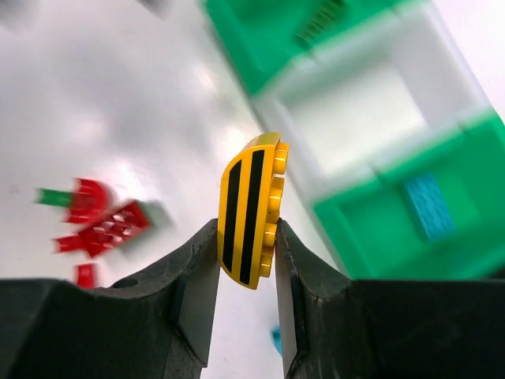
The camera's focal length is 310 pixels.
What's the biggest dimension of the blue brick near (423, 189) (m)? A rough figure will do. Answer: 0.07 m
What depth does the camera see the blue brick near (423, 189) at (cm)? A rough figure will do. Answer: 33 cm
